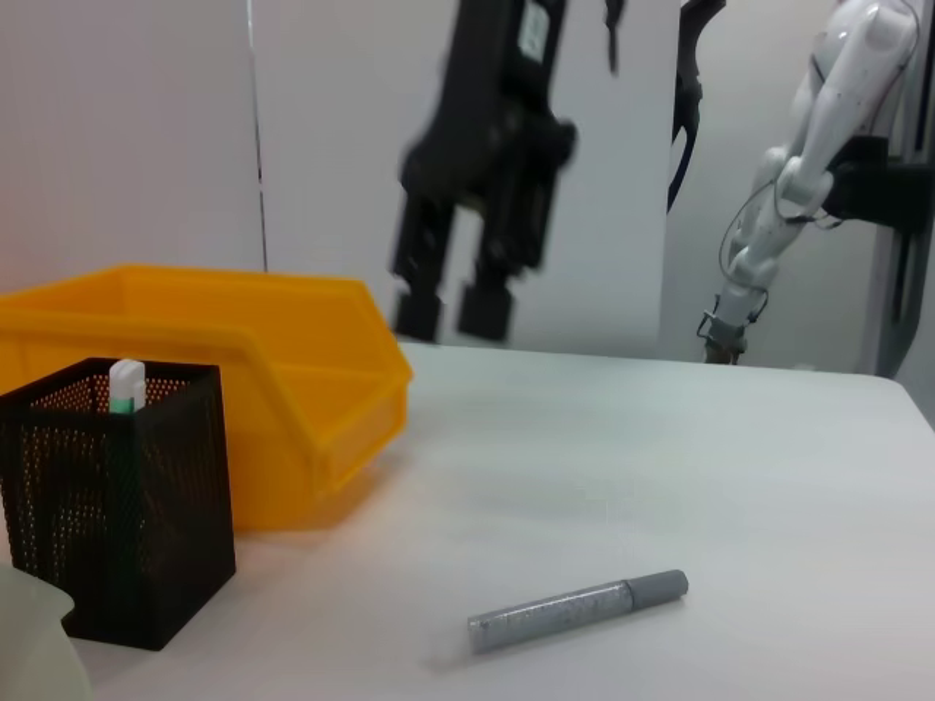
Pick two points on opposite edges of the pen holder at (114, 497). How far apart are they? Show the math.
Real span ≈ 13.8 cm
Edges: (105, 360), (127, 644)
Span in pixels = √((127 − 105)² + (644 − 360)²) = 285 px
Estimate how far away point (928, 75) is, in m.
1.834
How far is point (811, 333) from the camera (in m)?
2.489
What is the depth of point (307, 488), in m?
0.476
